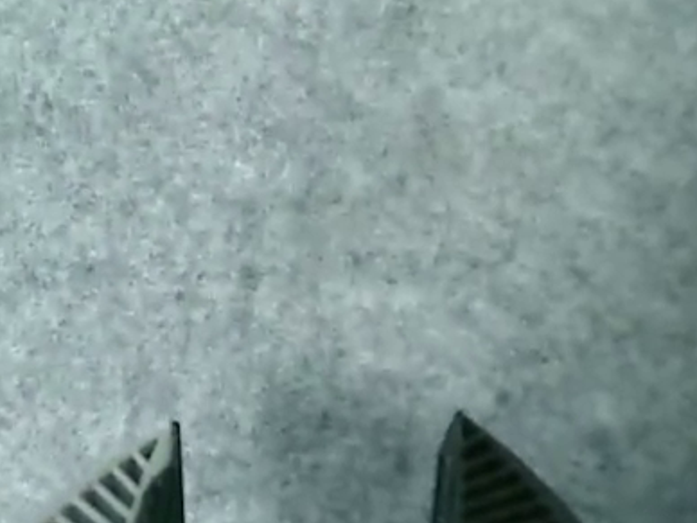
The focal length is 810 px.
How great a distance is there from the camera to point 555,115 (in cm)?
18.0

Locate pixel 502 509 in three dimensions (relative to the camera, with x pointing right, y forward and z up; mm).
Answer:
(19, 103, -31)

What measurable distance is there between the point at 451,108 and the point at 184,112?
0.06m

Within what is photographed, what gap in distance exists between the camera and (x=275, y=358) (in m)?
0.17

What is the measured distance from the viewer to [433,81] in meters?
0.18

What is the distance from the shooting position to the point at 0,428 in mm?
176

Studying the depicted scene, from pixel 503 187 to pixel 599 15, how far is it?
0.04m

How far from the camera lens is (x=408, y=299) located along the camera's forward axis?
0.17 m

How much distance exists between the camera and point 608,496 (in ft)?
0.53

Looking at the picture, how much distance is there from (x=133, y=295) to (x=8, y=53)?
0.229 feet

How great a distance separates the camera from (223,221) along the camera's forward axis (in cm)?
18.1

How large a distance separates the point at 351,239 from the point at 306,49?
0.149 feet

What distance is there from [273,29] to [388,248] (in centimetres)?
5.8

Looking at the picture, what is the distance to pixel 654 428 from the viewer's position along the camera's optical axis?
0.540 ft

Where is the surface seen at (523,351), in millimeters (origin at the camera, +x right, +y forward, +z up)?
(35, 170, -18)

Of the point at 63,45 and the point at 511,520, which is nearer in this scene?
the point at 511,520

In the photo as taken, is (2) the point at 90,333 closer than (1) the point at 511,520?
No

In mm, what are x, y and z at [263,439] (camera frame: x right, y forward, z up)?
(-18, 171, -38)

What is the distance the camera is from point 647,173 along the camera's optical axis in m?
0.18

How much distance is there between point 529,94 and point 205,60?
7.2cm
